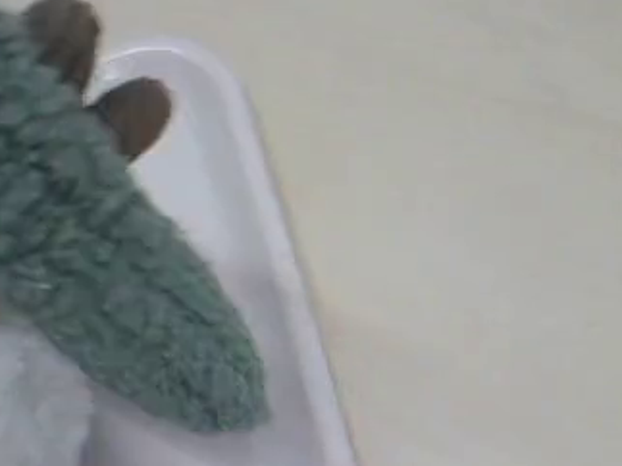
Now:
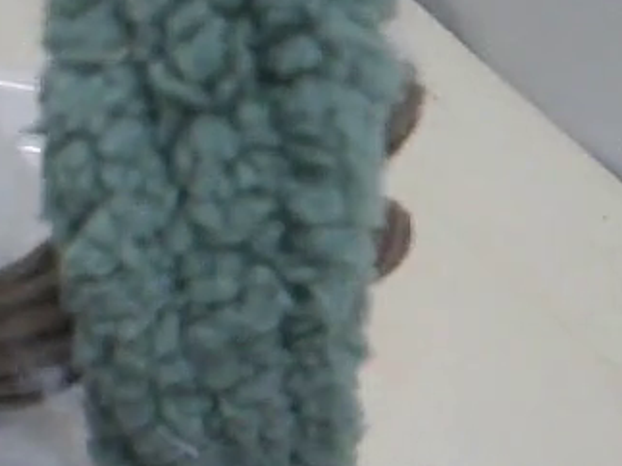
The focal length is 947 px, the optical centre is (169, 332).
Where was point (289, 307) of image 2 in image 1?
[46, 178]
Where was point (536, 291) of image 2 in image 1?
[440, 77]
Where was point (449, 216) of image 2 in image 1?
[350, 47]
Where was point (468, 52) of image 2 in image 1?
out of view
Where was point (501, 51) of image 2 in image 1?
out of view
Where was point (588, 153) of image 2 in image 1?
out of view
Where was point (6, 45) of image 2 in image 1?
out of view
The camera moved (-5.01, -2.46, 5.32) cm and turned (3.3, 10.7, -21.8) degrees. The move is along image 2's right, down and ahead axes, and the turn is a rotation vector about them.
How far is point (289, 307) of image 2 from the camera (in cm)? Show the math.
Same point in image 1: (46, 178)
Lens distortion: small
With the camera's turn undone = (46, 178) rotated by (-3.3, -10.7, 21.8) degrees = (-75, 158)
Parallax in x = -75 - 289 = -364 px
Pixels from centre = -75 - 169 = -244 px
Depth = (focal length * move right - pixels from centre * move ahead) / parallax = (947 * (-5.01) - (-244) * 5.32) / (-364) = (-4744.47 - (-1298.08)) / (-364) = -3446.39 / (-364) = 9.5 cm
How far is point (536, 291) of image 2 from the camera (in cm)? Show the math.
Same point in image 1: (440, 77)
Lens distortion: small
With the camera's turn undone = (440, 77) rotated by (-3.3, -10.7, 21.8) degrees = (319, 223)
Parallax in x = 319 - 536 = -217 px
Pixels from centre = 319 - 169 = 150 px
Depth = (focal length * move right - pixels from centre * move ahead) / parallax = (947 * (-5.01) - 150 * 5.32) / (-217) = (-4744.47 - 798) / (-217) = -5542.47 / (-217) = 25.5 cm
